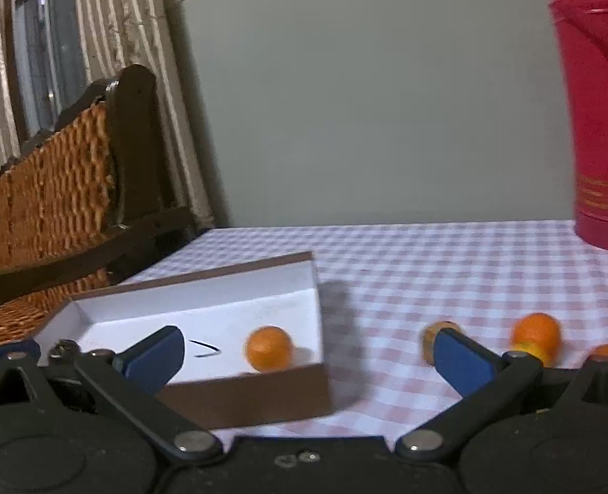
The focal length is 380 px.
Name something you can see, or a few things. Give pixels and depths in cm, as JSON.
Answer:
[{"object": "worktop", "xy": [501, 271], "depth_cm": 37.0}, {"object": "orange fruit", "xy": [536, 333], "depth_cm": 21.5}]

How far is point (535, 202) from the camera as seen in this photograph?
1.621ft

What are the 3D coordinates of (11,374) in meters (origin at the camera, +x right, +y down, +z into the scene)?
(-0.070, 0.031, 0.069)

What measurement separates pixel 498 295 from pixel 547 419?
307mm

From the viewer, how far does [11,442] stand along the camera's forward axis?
4.5cm

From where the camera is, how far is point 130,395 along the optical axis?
0.230 ft

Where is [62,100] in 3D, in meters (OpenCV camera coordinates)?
(-1.027, -0.611, 1.322)

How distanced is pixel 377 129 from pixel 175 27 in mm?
537

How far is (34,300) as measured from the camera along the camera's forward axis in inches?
43.13

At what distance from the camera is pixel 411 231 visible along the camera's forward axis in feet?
1.804

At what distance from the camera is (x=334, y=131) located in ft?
2.089

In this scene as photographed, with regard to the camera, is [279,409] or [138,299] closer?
[279,409]

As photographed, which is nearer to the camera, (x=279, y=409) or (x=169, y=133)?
(x=279, y=409)

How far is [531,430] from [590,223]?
1.400ft

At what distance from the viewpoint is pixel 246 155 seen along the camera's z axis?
761 mm

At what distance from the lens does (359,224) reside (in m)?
0.676

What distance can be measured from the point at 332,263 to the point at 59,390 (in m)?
0.437

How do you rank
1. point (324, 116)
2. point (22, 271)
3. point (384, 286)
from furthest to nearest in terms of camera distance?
point (324, 116), point (22, 271), point (384, 286)
